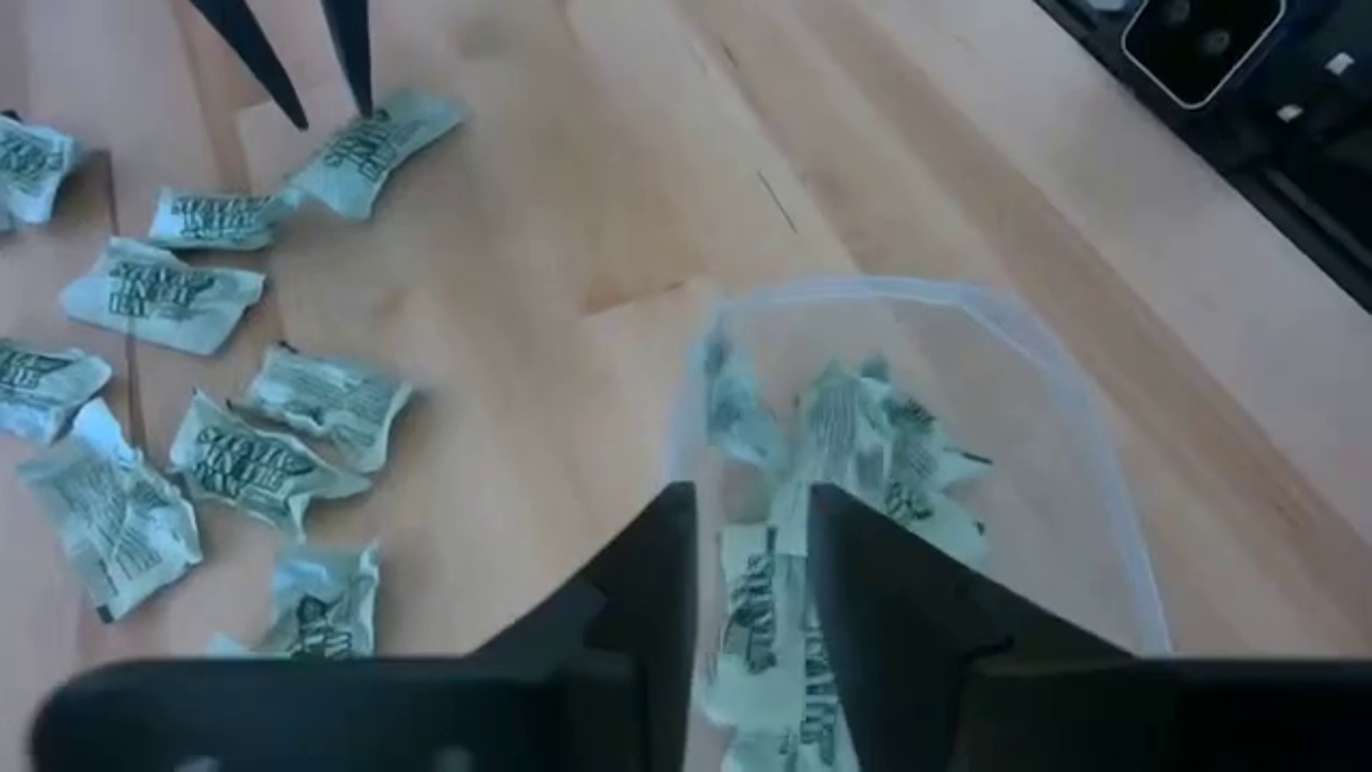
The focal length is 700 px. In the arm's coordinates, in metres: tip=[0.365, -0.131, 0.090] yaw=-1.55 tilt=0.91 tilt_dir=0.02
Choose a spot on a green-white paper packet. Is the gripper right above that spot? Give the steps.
Green-white paper packet: pixel (121, 515)
Where the gripper would land: (735, 618)
Gap right in the picture ≈ -0.163 m
Gap up in the picture ≈ 0.027 m
Picture right, in the arm's axes = (cos(yaw), sin(yaw)) = (cos(-1.55), sin(-1.55)) = (0.021, -1.000)
Picture up, in the arm's axes = (-sin(yaw), cos(yaw)) = (1.000, 0.021)
Move = gap right · picture right + gap up · picture up = -0.163 · (0.021, -1.000) + 0.027 · (1.000, 0.021) = (0.024, 0.164) m
New position = tip + move = (0.365, -0.131) + (0.024, 0.164) = (0.389, 0.033) m
Distance to move = √(0.024² + 0.164²) = 0.166 m
Lined up (within 0.02 m)? 0.166 ≥ 0.02, so no
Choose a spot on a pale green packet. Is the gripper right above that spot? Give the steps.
Pale green packet: pixel (339, 399)
Where the gripper would land: (735, 618)
Gap right in the picture ≈ -0.112 m
Gap up in the picture ≈ 0.061 m
Picture right, in the arm's axes = (cos(yaw), sin(yaw)) = (cos(-1.55), sin(-1.55)) = (0.021, -1.000)
Picture up, in the arm's axes = (-sin(yaw), cos(yaw)) = (1.000, 0.021)
Move = gap right · picture right + gap up · picture up = -0.112 · (0.021, -1.000) + 0.061 · (1.000, 0.021) = (0.059, 0.113) m
New position = tip + move = (0.365, -0.131) + (0.059, 0.113) = (0.424, -0.018) m
Distance to move = √(0.059² + 0.113²) = 0.127 m
Lined up (within 0.02 m)? 0.127 ≥ 0.02, so no
